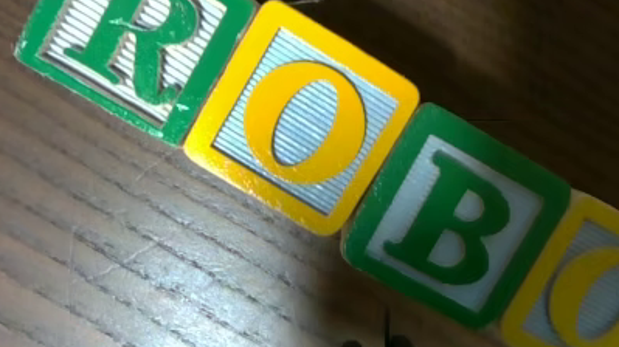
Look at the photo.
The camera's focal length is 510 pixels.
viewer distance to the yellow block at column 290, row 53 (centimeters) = 8.1
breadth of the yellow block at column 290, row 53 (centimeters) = 2.9
